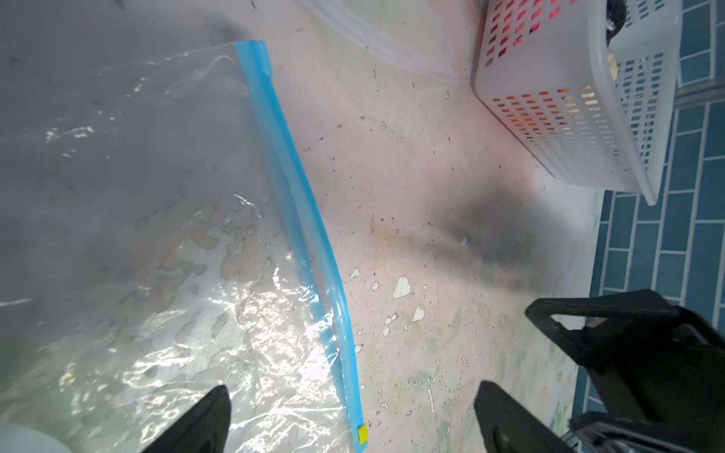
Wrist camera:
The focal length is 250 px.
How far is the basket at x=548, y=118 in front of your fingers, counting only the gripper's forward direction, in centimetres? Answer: 21.0
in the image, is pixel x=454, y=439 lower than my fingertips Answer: Yes.
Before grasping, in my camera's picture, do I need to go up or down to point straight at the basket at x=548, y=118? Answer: up
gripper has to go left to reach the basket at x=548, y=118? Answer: No.
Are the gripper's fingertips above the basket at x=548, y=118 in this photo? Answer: No.
